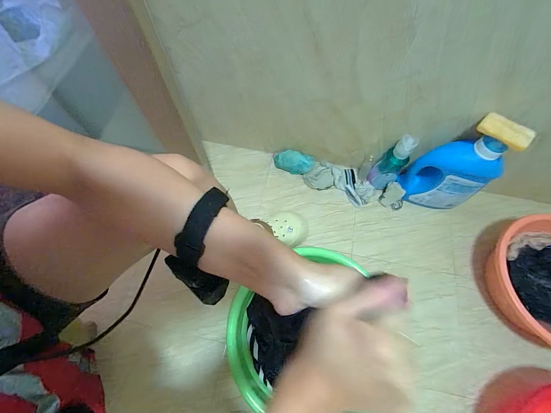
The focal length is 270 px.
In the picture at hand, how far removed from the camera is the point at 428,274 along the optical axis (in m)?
0.748

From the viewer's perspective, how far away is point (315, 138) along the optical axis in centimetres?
81.4

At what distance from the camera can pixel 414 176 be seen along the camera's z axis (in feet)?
2.471

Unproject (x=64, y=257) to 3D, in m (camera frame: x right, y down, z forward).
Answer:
(-0.265, 0.064, 0.336)

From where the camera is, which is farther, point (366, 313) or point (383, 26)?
point (383, 26)

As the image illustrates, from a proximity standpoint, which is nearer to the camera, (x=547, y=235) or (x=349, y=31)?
(x=349, y=31)

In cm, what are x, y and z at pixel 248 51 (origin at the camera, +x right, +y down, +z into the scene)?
(-6.0, -35.2, 60.6)

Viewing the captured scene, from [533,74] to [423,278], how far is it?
0.513m

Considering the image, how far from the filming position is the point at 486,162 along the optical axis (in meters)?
0.617

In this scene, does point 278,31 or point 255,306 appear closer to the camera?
point 278,31

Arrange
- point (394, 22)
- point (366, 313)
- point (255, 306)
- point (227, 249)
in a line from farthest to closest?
point (255, 306), point (394, 22), point (227, 249), point (366, 313)

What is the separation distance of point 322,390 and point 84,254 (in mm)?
331

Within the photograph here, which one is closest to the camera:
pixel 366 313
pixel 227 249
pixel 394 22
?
pixel 366 313

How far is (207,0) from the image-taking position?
53.1 cm

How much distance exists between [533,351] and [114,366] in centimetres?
103.7

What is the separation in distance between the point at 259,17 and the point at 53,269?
552 mm

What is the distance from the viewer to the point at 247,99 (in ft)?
2.436

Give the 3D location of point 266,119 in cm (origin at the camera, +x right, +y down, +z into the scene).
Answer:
(-2.8, -26.1, 80.1)

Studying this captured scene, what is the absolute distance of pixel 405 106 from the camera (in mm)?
630

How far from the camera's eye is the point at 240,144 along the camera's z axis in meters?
0.906

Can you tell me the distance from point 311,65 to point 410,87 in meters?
0.226

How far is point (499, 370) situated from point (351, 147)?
2.219 ft

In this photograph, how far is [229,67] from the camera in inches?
25.89
